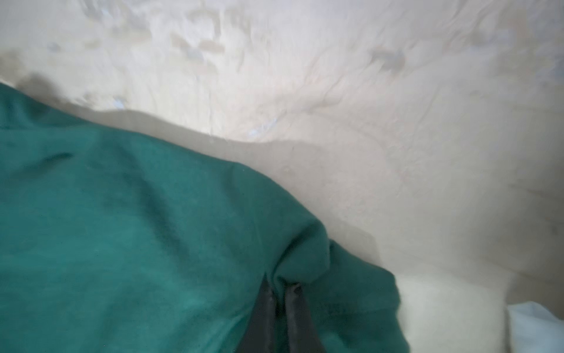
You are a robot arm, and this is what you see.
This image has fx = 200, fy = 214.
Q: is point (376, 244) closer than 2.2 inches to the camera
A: no
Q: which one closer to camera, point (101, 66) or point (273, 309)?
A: point (273, 309)
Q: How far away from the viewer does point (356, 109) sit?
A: 5.0 inches
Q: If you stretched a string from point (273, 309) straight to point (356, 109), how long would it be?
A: 4.4 inches
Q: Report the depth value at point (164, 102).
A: 5.3 inches
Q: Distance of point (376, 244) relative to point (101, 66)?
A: 8.5 inches
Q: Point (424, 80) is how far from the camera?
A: 4.9 inches
